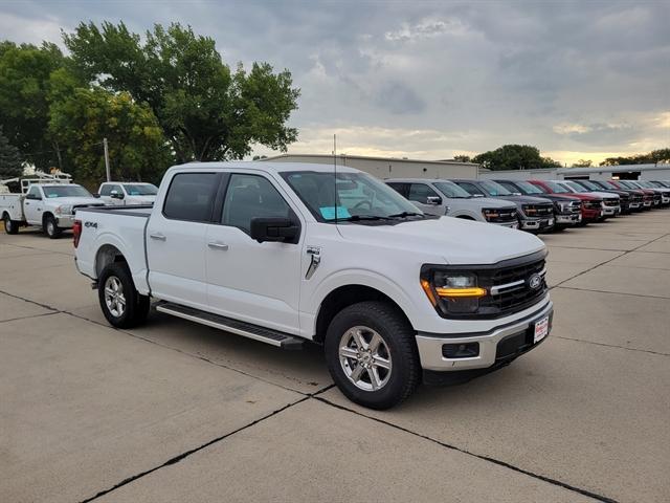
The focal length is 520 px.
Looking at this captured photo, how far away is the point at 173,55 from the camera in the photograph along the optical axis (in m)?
43.1

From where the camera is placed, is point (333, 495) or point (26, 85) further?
point (26, 85)

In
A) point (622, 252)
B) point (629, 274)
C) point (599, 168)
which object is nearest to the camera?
point (629, 274)

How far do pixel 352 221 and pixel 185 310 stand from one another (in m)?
1.98

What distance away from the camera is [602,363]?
475cm

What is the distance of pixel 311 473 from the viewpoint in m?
2.99

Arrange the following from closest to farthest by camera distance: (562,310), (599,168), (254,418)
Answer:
(254,418), (562,310), (599,168)

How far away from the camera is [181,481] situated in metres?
2.93

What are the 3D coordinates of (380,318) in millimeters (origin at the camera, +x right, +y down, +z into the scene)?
(316, 461, 3627)

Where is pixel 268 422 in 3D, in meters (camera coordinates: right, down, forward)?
(-0.46, 1.19, 3.63)

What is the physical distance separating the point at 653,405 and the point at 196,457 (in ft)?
10.7

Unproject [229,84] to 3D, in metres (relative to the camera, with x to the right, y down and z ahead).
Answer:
(-8.80, -13.97, 43.72)

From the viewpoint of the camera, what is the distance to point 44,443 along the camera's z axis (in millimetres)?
3357

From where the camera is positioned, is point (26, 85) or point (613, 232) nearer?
point (613, 232)

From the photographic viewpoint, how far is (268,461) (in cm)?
313

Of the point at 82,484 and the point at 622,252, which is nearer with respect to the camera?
the point at 82,484

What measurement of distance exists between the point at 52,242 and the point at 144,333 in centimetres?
1156

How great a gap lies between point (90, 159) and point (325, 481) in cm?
4010

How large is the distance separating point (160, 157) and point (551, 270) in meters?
36.9

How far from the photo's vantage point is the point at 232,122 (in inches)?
1695

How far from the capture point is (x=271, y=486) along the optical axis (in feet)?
9.41

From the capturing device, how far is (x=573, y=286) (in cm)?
805

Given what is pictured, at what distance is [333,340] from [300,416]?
1.94ft
